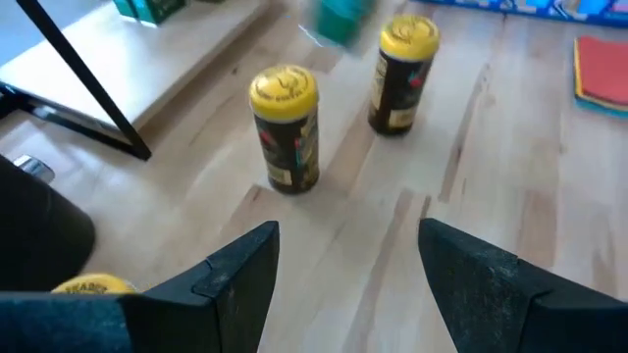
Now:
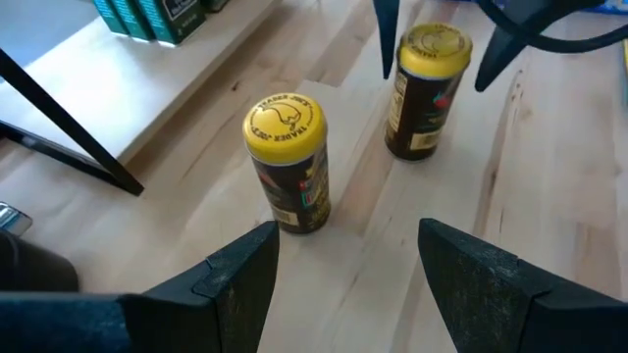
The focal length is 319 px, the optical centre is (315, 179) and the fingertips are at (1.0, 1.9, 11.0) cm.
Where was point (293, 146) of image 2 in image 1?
[291, 106]
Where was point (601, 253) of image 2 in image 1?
[543, 214]
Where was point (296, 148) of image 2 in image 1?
[293, 107]
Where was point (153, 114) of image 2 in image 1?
[161, 89]
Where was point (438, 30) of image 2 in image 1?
[413, 21]
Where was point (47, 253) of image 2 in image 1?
[70, 203]
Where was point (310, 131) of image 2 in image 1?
[305, 94]
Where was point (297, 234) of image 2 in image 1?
[290, 194]
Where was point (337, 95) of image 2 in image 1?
[327, 80]
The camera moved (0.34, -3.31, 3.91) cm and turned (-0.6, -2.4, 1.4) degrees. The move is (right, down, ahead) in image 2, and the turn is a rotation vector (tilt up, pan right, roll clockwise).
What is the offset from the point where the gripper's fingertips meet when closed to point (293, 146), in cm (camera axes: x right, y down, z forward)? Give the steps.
Match in image 1: (291, 106)
Lens distortion: small
Without the rotation = (291, 106) rotated by (0.6, 2.4, -1.4) degrees = (303, 103)
Parallax in y = 103 − 146 = -43 px
Pixels from centre = 103 − 179 = -76 px
Depth = (focal length × move down − pixels from centre × move ahead) / parallax = (319 × (-3.31) − (-76) × 3.91) / (-43) = (-1055.89 − (-297.16)) / (-43) = -758.73 / (-43) = 17.6 cm
Right of the camera = (x − centre x) × depth / focal length = (293 − 315) × 17.6 / 319 = -1.2 cm
Down from the camera = (y − centre y) × depth / focal length = (146 − 179) × 17.6 / 319 = -1.8 cm
Offset = (right, down, depth) − fingertips = (-1.2, -1.8, 17.6) − (1.0, 1.9, 11.0) = (-2.2, -3.7, 6.6) cm
Between the fingers? no
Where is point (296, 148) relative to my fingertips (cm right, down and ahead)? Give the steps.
Match in image 1: (293, 107)
Lens distortion: small
Without the rotation = (293, 107) rotated by (0.6, 2.4, -1.4) degrees = (305, 104)
Parallax in y = 104 − 148 = -44 px
Pixels from centre = 104 − 179 = -75 px
Depth = (focal length × move down − pixels from centre × move ahead) / parallax = (319 × (-3.31) − (-75) × 3.91) / (-44) = (-1055.89 − (-293.25)) / (-44) = -762.64 / (-44) = 17.3 cm
Right of the camera = (x − centre x) × depth / focal length = (296 − 315) × 17.3 / 319 = -1.0 cm
Down from the camera = (y − centre y) × depth / focal length = (148 − 179) × 17.3 / 319 = -1.7 cm
Offset = (right, down, depth) − fingertips = (-1.0, -1.7, 17.3) − (1.0, 1.9, 11.0) = (-2.0, -3.6, 6.3) cm
Between the fingers? no
